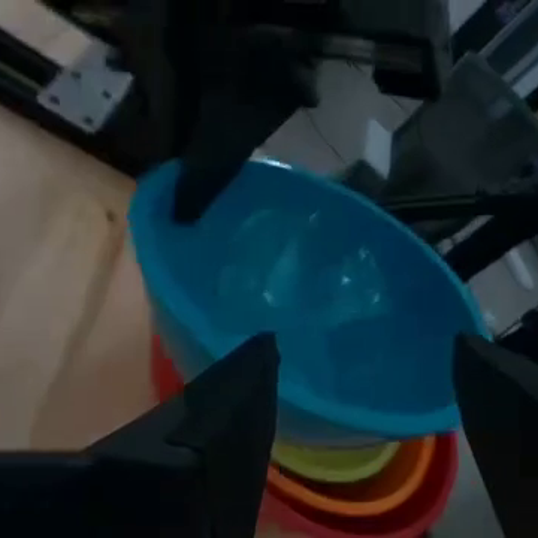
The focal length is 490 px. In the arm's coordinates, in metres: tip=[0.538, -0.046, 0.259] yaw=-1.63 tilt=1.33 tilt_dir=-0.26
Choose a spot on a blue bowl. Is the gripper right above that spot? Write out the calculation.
Blue bowl: pixel (295, 263)
Spot straight below the gripper: below the picture
Gap right in the picture ≈ 0.014 m
Gap up in the picture ≈ 0.111 m
Picture right, in the arm's axes = (cos(yaw), sin(yaw)) = (cos(-1.63), sin(-1.63)) = (-0.059, -0.998)
Picture up, in the arm's axes = (-sin(yaw), cos(yaw)) = (0.998, -0.059)
Move = gap right * picture right + gap up * picture up = 0.014 * (-0.059, -0.998) + 0.111 * (0.998, -0.059) = (0.110, -0.021) m
Goal = tip + move = (0.538, -0.046) + (0.110, -0.021) = (0.648, -0.067) m
Distance to move = sqrt(0.110^2 + (-0.021)^2) = 0.112 m
Lined up (within 0.02 m)? 0.112 >= 0.02, so no
